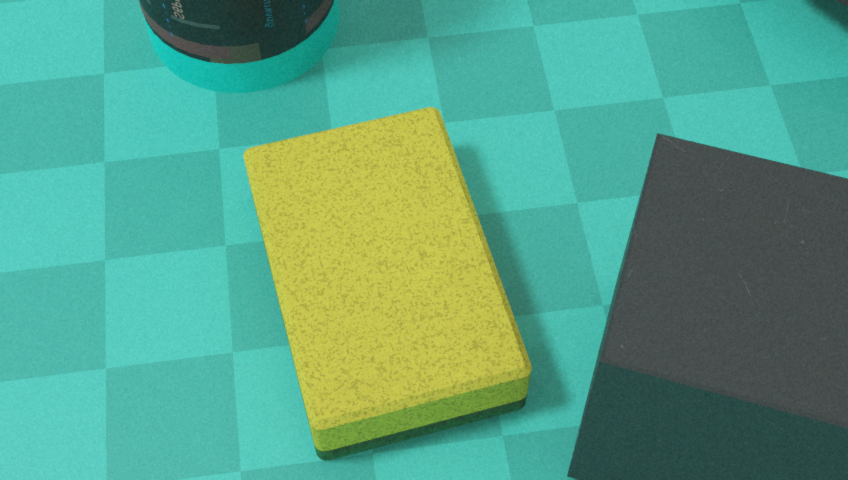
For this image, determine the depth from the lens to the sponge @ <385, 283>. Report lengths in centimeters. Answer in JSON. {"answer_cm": 33.1}
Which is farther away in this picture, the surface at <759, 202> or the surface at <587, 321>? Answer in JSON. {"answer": "surface at <587, 321>"}
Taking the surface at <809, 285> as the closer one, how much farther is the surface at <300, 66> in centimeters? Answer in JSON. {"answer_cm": 12.2}
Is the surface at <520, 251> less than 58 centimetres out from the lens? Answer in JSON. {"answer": true}
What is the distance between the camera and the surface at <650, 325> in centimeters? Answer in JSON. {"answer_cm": 26.9}
